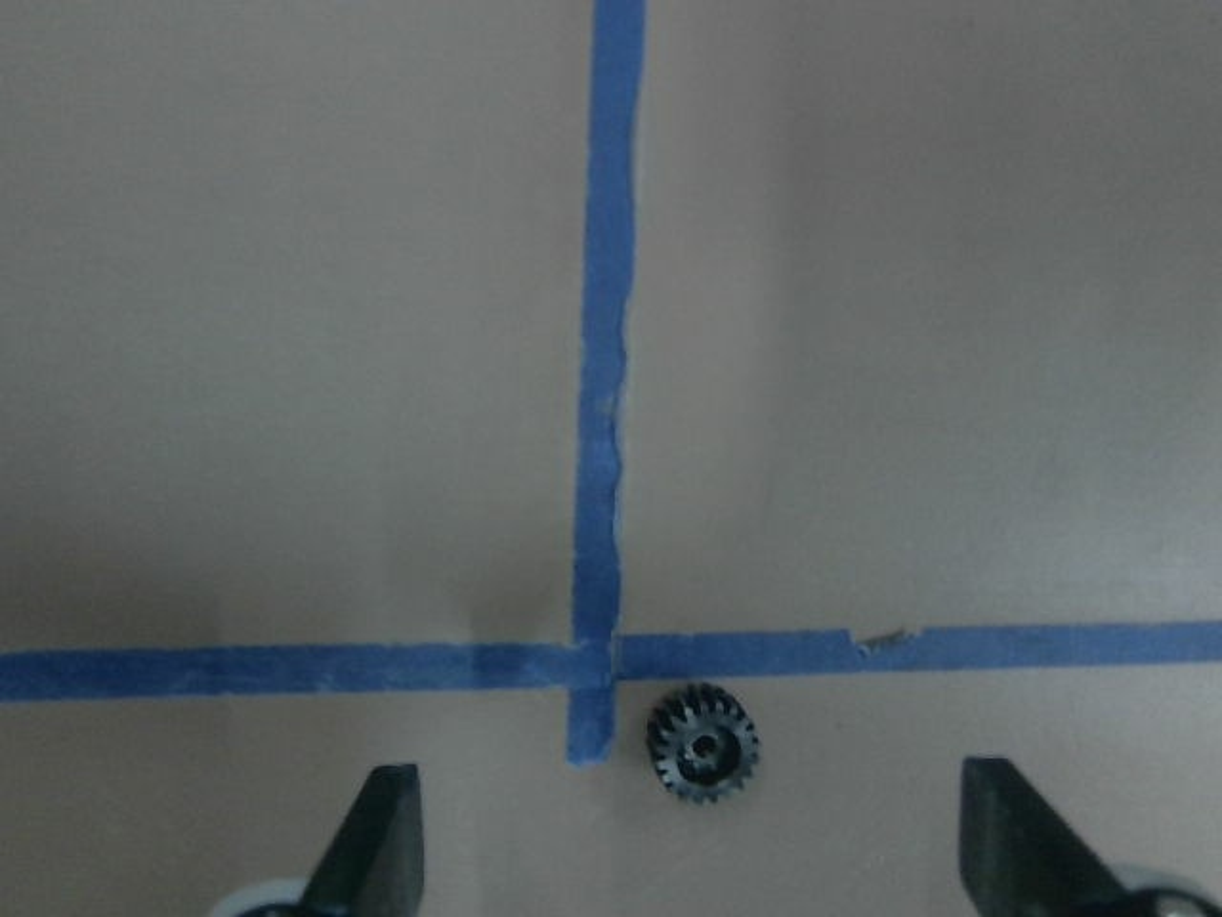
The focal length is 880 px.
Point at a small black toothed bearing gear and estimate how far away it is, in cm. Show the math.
Location: (701, 740)
Endpoints: (674, 691), (728, 792)
Span in pixels = sqrt((728 - 674)^2 + (792 - 691)^2) = 115 px
Physical span: about 2.2 cm
Distance from the camera = focal length * physical span / span in pixels = 880 * 2.2 / 115 = 16.8 cm
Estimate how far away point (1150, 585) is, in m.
0.173
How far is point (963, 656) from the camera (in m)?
0.168
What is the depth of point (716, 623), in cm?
16.1
